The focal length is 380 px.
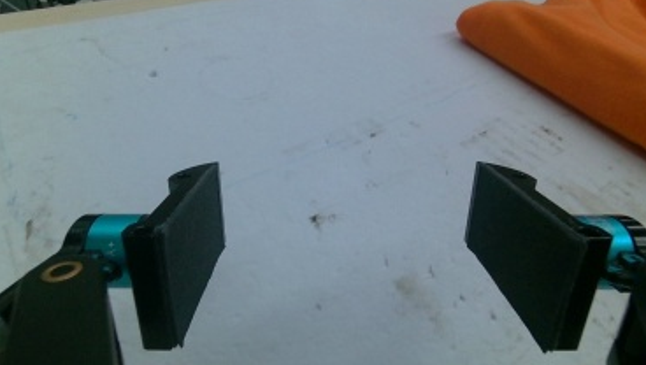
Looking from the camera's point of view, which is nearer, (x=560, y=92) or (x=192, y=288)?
(x=192, y=288)

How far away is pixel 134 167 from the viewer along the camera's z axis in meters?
0.194

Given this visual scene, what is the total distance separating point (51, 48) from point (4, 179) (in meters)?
0.124

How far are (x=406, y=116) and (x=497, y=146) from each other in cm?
6.0

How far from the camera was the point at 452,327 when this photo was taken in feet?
0.519

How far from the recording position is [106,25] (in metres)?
0.285

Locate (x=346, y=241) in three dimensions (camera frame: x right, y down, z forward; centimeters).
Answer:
(1.1, 2.8, 18.0)

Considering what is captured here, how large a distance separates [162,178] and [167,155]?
1.7 centimetres

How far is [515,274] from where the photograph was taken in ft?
0.297

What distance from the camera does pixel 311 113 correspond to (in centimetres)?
24.2

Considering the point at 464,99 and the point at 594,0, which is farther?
the point at 594,0

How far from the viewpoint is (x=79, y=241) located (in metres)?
0.079

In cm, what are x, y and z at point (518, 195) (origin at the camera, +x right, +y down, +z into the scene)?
(4.6, 0.3, 9.1)

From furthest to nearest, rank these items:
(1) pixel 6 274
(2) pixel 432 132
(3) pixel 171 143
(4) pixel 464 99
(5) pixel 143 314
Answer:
(4) pixel 464 99 → (2) pixel 432 132 → (3) pixel 171 143 → (1) pixel 6 274 → (5) pixel 143 314

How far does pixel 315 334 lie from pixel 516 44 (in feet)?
0.859

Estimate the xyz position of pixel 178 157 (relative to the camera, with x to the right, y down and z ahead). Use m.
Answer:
(-0.078, -0.014, 0.203)

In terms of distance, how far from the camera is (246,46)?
287 mm

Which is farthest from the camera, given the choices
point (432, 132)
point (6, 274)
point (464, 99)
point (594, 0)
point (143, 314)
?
point (594, 0)

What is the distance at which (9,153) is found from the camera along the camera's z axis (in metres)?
0.189

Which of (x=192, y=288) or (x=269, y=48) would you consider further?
(x=269, y=48)

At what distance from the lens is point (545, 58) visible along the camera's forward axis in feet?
0.907

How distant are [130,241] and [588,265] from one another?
8.6 centimetres

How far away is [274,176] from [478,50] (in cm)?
23.1
